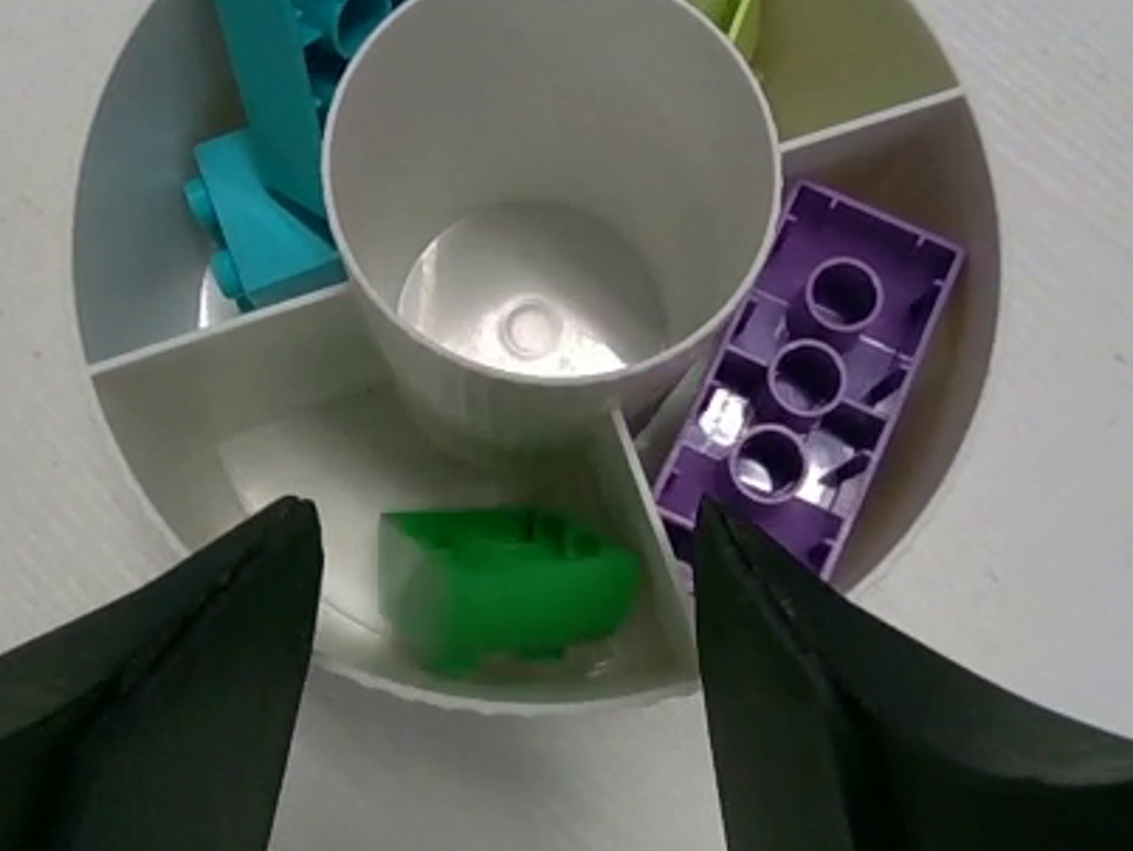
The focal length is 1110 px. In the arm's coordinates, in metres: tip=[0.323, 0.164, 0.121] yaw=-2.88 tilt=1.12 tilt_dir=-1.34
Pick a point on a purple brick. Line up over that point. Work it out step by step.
Purple brick: at (810, 376)
Where the gripper would land: (501, 542)
Error right in the image ≈ 0.051 m
Error up in the image ≈ 0.030 m
Image right, in the arm's axes = (cos(yaw), sin(yaw)) = (cos(-2.88), sin(-2.88)) = (-0.966, -0.259)
Image up, in the arm's axes = (-sin(yaw), cos(yaw)) = (0.259, -0.966)
Move = error right · image right + error up · image up = 0.051 · (-0.966, -0.259) + 0.030 · (0.259, -0.966) = (-0.041, -0.042) m
Goal = tip + move = (0.323, 0.164) + (-0.041, -0.042) = (0.282, 0.122) m
Distance to move = √((-0.041)² + (-0.042)²) = 0.059 m
Lined up to begin with (within 0.02 m)? 0.059 ≥ 0.02, so no
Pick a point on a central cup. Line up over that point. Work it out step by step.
Central cup: at (553, 156)
Where the gripper would land: (501, 542)
Error right in the image ≈ 0.008 m
Error up in the image ≈ 0.073 m
Image right, in the arm's axes = (cos(yaw), sin(yaw)) = (cos(-2.88), sin(-2.88)) = (-0.966, -0.259)
Image up, in the arm's axes = (-sin(yaw), cos(yaw)) = (0.259, -0.966)
Move = error right · image right + error up · image up = 0.008 · (-0.966, -0.259) + 0.073 · (0.259, -0.966) = (0.011, -0.073) m
Goal = tip + move = (0.323, 0.164) + (0.011, -0.073) = (0.334, 0.091) m
Distance to move = √(0.011² + (-0.073)²) = 0.074 m
Lined up to begin with (within 0.02 m)? 0.074 ≥ 0.02, so no
